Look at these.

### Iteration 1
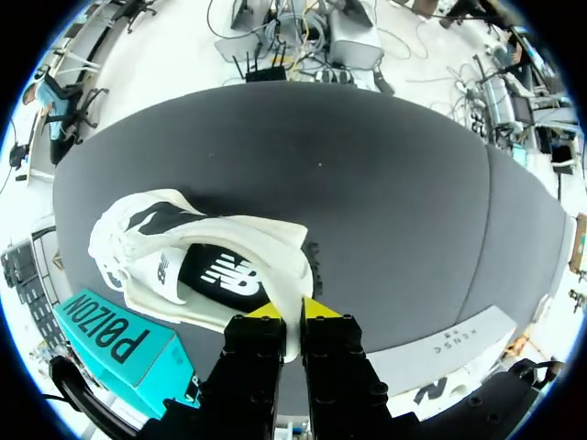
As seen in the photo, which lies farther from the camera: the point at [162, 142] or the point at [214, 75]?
the point at [214, 75]

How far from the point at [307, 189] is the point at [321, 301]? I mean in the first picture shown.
5.8 inches


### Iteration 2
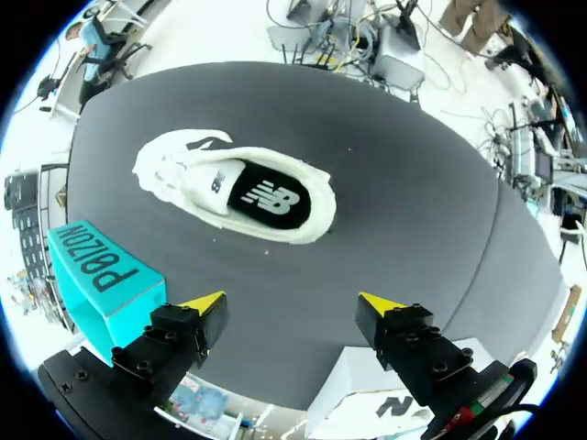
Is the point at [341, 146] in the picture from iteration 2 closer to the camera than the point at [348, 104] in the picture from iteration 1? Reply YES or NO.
NO

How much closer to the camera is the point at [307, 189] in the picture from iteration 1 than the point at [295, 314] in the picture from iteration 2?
2.3 inches

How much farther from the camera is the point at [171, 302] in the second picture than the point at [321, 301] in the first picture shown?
2.3 inches

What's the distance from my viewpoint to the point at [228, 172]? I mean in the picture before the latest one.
8.6 inches

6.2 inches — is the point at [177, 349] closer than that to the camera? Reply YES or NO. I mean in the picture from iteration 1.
NO

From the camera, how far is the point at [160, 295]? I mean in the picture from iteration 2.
11.1 inches

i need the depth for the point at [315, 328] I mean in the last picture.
11.0 inches

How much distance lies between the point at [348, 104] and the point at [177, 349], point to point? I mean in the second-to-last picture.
19.1 inches

